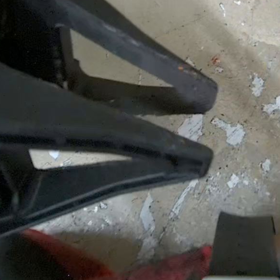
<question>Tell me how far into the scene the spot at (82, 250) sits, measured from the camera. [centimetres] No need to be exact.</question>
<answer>22</answer>
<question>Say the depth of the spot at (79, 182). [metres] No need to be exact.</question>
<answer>0.13</answer>
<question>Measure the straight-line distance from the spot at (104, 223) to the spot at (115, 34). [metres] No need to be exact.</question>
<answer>0.13</answer>
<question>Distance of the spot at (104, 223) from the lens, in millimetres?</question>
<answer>216</answer>
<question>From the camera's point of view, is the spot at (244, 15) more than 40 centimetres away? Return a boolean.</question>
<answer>False</answer>
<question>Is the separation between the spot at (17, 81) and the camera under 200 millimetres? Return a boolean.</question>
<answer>True</answer>
